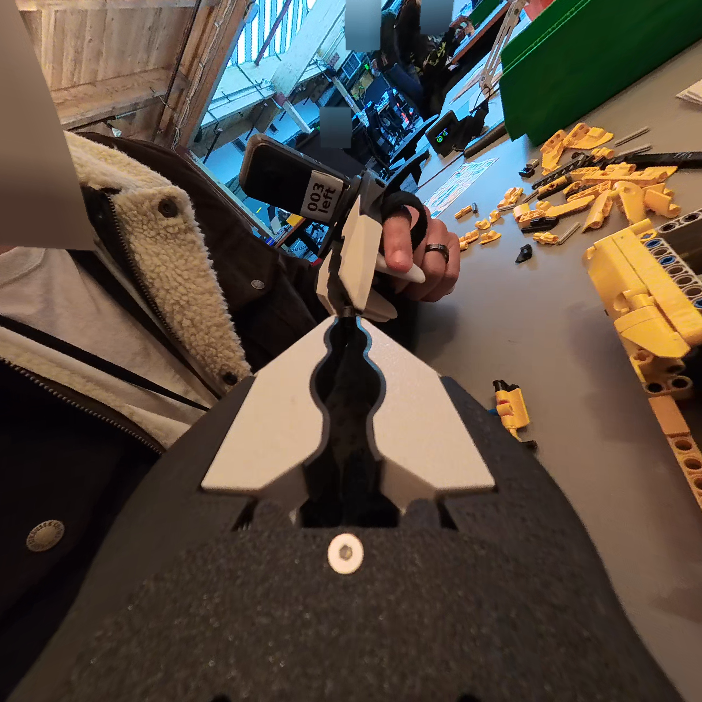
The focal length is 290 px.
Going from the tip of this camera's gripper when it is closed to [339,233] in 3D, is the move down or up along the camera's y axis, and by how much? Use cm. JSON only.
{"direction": "up", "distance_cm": 7.8}

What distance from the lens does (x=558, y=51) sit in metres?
0.33

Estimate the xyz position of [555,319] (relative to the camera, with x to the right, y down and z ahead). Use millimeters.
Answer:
(149, -23, 215)

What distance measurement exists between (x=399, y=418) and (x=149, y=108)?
6364 mm

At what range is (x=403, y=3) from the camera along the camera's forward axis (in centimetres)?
227.9

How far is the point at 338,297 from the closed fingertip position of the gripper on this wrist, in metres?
0.02

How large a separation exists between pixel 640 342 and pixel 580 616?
12.4 centimetres

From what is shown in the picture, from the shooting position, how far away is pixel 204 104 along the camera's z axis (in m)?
4.58

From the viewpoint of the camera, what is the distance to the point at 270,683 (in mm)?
37

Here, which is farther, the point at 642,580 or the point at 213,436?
the point at 642,580

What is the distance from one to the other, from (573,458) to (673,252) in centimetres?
11.0

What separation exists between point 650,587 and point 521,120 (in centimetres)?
49.0

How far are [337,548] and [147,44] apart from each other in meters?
5.82

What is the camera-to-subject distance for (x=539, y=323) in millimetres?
222

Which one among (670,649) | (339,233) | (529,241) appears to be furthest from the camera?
(529,241)

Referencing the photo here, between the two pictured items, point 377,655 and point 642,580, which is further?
point 642,580

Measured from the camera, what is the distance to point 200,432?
7.6cm

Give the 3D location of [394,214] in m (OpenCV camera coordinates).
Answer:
(0.029, -0.090, 0.193)

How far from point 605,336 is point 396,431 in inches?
7.17

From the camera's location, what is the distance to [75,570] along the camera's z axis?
0.18 m

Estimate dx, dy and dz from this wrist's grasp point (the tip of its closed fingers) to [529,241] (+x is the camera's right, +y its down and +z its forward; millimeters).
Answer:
(177, -93, 140)

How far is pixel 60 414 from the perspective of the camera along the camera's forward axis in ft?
0.67

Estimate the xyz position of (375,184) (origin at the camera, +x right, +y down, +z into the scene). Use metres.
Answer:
(0.016, -0.109, 0.193)

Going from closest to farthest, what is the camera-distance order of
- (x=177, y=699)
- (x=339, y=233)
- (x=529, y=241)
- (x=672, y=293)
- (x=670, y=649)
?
(x=177, y=699)
(x=670, y=649)
(x=672, y=293)
(x=339, y=233)
(x=529, y=241)

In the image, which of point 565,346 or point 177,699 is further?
point 565,346

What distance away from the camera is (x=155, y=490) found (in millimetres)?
63

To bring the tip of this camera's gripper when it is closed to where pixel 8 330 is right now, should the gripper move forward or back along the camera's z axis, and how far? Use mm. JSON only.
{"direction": "forward", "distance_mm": 51}
